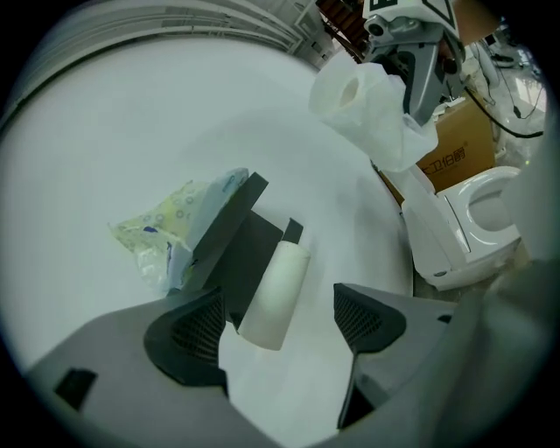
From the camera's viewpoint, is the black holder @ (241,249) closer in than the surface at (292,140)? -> Yep
